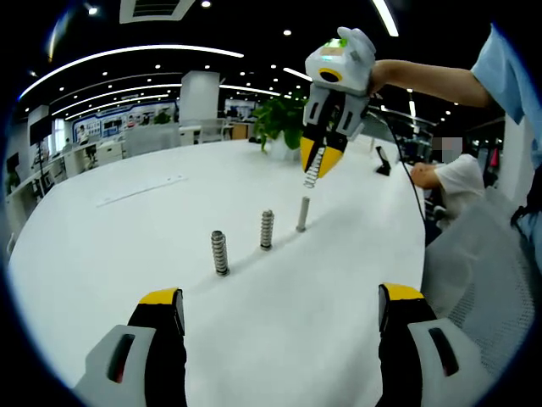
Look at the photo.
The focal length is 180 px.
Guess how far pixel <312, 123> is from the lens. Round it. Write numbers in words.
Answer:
twenty-three centimetres
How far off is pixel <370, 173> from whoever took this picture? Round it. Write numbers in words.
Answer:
seventy-four centimetres
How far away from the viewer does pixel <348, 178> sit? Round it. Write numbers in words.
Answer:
sixty-one centimetres
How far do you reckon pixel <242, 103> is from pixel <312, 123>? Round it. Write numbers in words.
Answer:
six hundred thirty-five centimetres
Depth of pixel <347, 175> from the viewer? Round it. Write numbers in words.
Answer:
sixty-four centimetres
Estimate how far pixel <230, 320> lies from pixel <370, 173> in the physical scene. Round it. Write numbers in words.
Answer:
eighty centimetres
